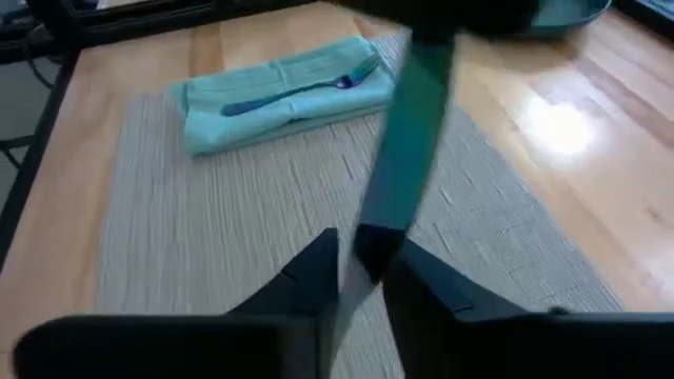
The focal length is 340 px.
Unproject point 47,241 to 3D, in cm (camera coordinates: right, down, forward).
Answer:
(-24.7, 4.4, 29.1)

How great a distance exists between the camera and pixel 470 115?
35.1cm

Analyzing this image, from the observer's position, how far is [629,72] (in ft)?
1.242

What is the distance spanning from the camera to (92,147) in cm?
35.8

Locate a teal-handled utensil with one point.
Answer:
(405, 137)

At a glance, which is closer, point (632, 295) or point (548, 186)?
point (632, 295)

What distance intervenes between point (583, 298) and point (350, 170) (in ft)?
0.659

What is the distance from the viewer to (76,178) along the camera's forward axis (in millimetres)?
334

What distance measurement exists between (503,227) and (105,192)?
1.162 ft

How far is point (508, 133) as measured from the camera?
0.333 m

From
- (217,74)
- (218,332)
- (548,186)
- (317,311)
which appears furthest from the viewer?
(217,74)

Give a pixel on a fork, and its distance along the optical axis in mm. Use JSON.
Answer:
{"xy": [300, 90], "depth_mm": 378}

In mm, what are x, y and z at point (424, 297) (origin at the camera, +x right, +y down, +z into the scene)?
(18, 22, 69)

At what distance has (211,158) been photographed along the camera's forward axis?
0.337 m

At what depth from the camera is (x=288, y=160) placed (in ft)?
1.076

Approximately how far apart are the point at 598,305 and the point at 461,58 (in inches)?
11.78

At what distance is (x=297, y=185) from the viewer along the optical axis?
308mm

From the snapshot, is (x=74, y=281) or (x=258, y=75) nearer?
(x=74, y=281)

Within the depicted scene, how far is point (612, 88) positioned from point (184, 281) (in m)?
0.460
